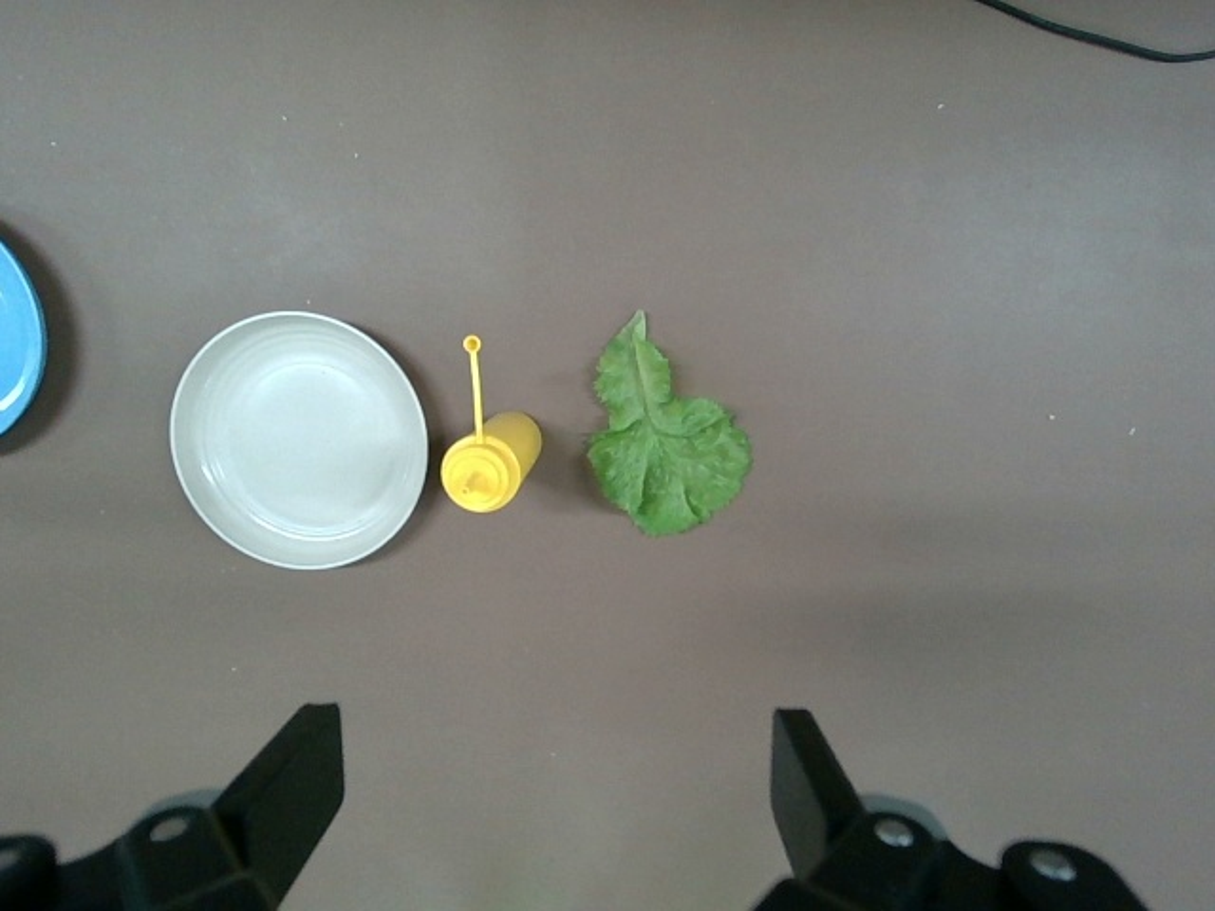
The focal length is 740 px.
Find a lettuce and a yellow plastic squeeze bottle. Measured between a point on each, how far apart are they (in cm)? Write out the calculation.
Lettuce: pixel (672, 456), depth ~ 56.5 cm
Yellow plastic squeeze bottle: pixel (486, 465), depth ~ 42.5 cm
Difference in the image plane ~ 11.9 cm
Depth difference = 56.5 - 42.5 = 14.0 cm
Total distance = sqrt(difference in the image plane**2 + depth difference**2) = sqrt(11.9**2 + 14.0**2) = 18.4 cm
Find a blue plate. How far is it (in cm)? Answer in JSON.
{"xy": [23, 327], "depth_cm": 55.4}
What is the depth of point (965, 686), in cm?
61.0
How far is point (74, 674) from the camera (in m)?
0.620
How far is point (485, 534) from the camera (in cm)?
59.4
